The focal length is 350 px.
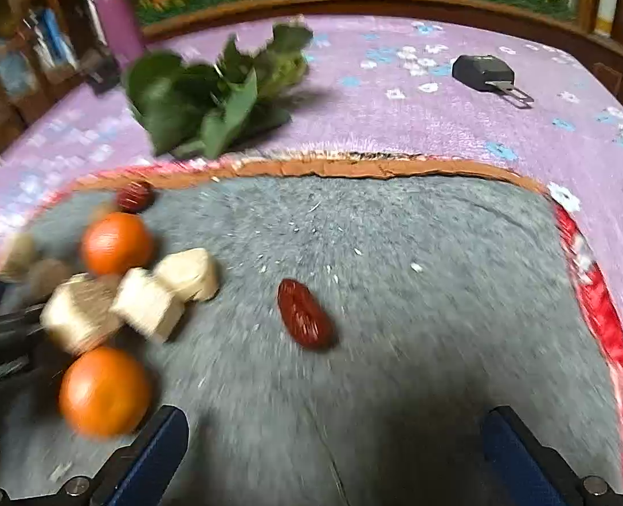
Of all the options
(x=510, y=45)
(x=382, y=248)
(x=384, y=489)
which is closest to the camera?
(x=384, y=489)

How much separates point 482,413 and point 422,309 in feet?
0.157

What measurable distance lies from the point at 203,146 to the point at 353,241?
138 mm

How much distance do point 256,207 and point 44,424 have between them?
0.157m

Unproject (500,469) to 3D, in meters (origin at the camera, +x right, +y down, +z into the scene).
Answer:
(0.057, 0.062, 0.079)

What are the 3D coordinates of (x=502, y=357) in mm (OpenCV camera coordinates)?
(73, 38, 116)

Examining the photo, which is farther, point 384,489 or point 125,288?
point 125,288

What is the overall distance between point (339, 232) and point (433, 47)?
0.362 meters

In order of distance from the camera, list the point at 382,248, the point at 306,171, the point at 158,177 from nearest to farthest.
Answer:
the point at 382,248, the point at 306,171, the point at 158,177

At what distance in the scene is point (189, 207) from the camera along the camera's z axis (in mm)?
196

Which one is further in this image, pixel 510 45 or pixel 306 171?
pixel 510 45

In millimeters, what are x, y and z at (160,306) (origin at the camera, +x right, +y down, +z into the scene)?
(-61, 20, 132)

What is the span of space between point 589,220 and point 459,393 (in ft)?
0.483

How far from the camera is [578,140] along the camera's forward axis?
224mm

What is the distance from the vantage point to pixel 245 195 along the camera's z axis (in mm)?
193

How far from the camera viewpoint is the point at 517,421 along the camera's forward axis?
0.271 feet

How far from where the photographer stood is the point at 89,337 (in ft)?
0.372

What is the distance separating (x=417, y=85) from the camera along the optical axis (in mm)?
296

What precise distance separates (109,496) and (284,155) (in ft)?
0.624

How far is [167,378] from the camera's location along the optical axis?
13.0 cm

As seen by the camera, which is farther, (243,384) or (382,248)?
(382,248)

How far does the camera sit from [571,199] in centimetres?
17.9

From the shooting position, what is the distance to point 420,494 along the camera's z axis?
0.090 metres
